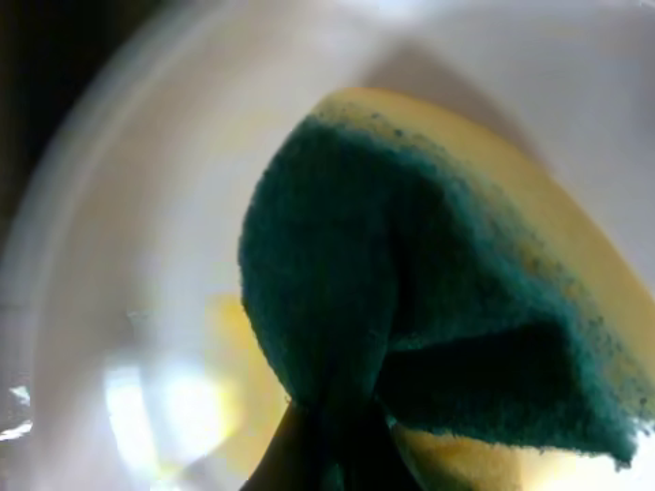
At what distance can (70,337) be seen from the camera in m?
0.100

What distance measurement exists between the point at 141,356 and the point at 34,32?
0.069 meters

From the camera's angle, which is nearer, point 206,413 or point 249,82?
point 249,82

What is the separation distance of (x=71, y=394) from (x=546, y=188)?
0.119m

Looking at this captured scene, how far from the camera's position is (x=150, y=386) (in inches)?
4.18

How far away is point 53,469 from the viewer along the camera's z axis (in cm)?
11.0

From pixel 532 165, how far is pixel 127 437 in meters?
0.115

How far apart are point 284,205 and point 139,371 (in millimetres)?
53

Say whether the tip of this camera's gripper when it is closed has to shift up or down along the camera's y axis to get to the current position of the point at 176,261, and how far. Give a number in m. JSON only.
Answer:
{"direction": "up", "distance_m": 0.031}

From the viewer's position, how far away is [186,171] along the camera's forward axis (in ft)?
0.298

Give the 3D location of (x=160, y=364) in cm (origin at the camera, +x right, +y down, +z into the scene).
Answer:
(-3.9, 2.8, 10.5)

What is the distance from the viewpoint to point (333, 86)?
8.8cm

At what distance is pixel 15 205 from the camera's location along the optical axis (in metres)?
0.090

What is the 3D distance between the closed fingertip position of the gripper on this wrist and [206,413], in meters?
0.035

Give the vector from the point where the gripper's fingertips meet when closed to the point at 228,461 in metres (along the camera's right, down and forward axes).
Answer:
(-0.026, 0.022, 0.019)

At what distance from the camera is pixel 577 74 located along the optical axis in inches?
3.52

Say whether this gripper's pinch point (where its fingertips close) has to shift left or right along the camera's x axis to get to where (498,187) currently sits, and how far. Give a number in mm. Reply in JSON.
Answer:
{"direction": "right", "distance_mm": 37}

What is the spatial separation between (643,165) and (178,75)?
0.328ft

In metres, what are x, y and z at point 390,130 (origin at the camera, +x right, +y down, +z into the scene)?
(0.013, -0.024, 0.092)

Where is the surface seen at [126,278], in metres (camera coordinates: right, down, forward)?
(-0.044, 0.007, 0.097)

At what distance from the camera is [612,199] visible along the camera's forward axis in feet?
0.321

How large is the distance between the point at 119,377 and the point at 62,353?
1.3cm

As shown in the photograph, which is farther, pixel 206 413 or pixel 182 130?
pixel 206 413

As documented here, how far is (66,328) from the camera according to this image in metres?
0.099
